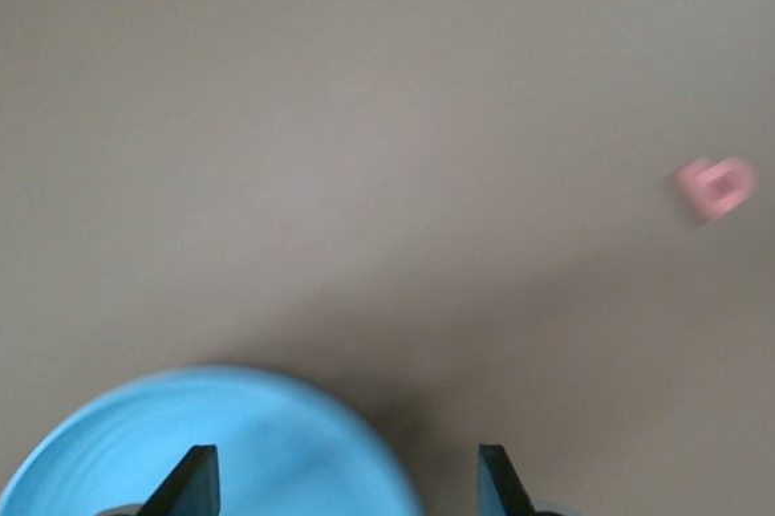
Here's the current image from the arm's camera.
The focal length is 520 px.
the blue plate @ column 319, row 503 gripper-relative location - 20 millimetres to the left, 61 millimetres down, 81 millimetres forward.
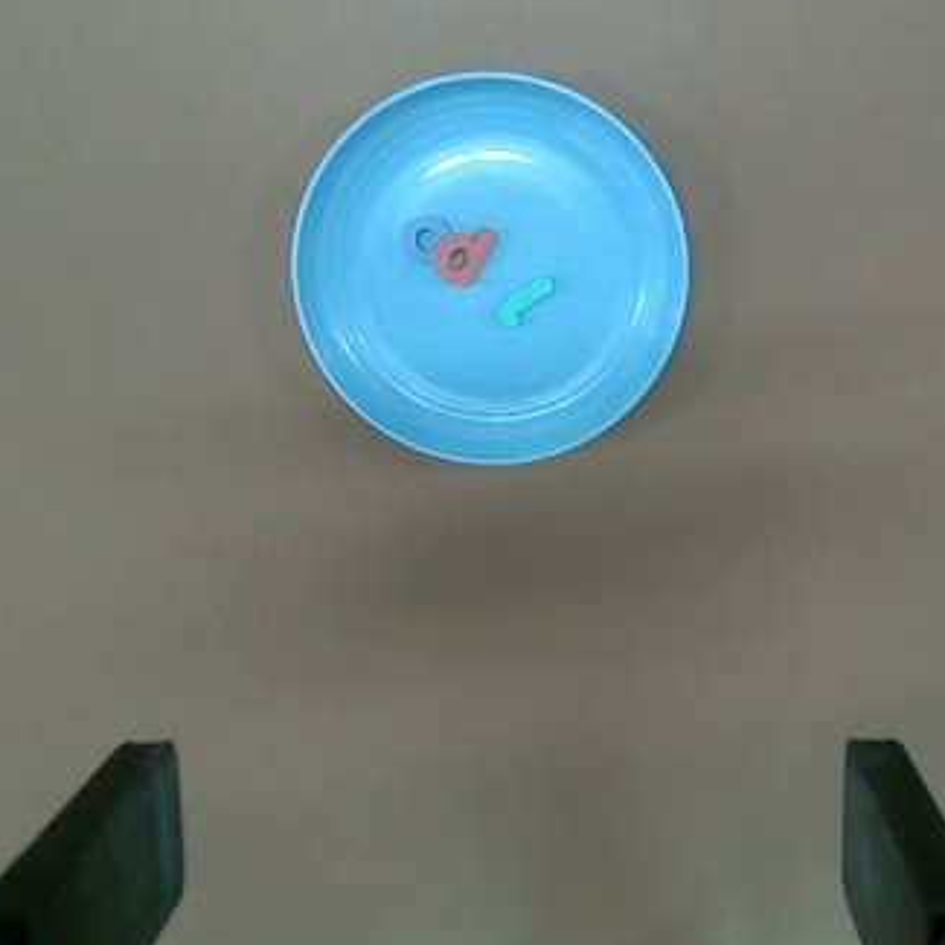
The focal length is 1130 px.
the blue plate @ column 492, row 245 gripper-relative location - 39 millimetres to the left, 73 millimetres up, 424 millimetres forward.
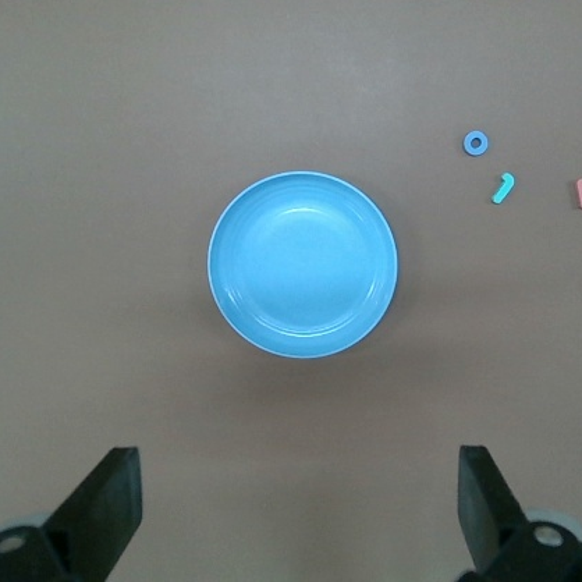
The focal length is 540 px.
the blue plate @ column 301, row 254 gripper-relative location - 27 millimetres to the left, 25 millimetres up, 421 millimetres forward.
